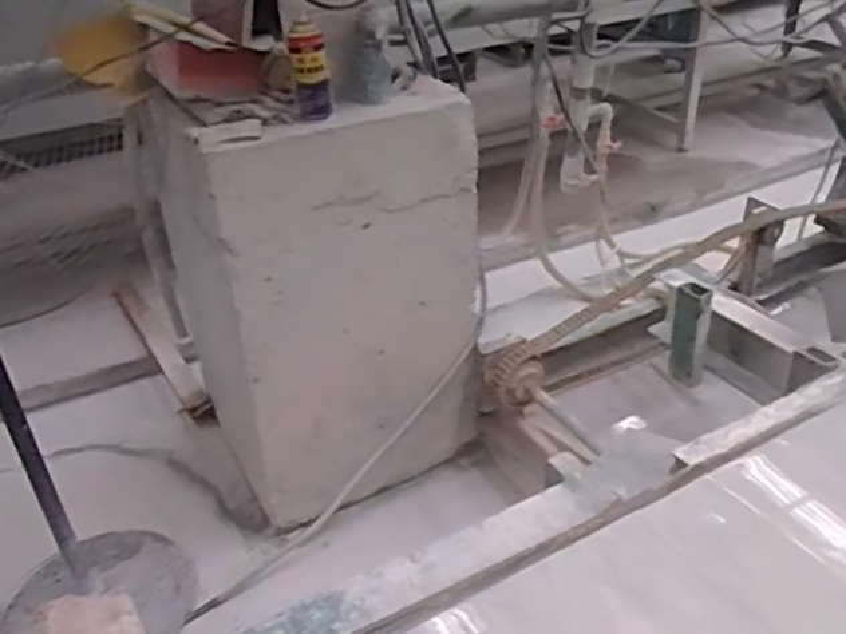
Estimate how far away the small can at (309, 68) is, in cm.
142.3
